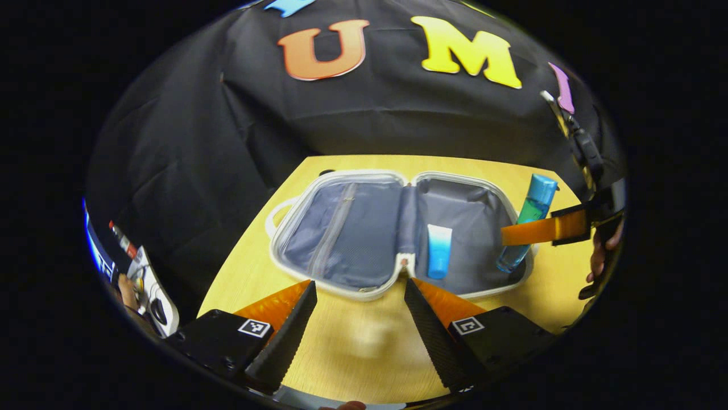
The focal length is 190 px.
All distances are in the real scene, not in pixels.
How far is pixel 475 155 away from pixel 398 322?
625mm

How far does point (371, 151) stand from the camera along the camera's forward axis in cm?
59.6

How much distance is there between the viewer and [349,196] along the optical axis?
0.366 metres

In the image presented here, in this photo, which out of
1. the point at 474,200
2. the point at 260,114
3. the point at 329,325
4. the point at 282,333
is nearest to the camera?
the point at 282,333

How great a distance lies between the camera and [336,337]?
188 mm

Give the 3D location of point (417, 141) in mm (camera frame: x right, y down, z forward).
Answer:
(177, -244, 541)

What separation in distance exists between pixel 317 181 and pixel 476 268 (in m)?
0.370

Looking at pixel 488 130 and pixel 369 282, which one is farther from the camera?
pixel 488 130

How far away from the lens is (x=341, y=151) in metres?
0.612

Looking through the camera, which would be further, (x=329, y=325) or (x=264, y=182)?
(x=264, y=182)

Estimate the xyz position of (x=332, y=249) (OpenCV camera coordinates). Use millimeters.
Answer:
(-47, 73, 265)

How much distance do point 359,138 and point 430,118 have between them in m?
0.245

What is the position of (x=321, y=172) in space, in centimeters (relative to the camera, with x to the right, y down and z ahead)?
(-13.3, -12.2, 54.3)

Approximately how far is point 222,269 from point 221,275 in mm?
18

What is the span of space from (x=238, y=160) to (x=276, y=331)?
2.290 feet

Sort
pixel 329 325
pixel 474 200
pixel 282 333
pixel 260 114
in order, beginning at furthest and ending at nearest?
pixel 260 114 > pixel 474 200 > pixel 329 325 > pixel 282 333

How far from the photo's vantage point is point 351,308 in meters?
0.227

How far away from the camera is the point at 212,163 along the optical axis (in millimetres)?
465

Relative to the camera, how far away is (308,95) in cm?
45.8

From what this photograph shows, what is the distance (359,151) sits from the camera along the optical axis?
1.982 ft

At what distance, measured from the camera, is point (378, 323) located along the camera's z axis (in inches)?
8.02

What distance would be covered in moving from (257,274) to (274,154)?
54.2 cm

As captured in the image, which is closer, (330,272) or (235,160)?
(330,272)
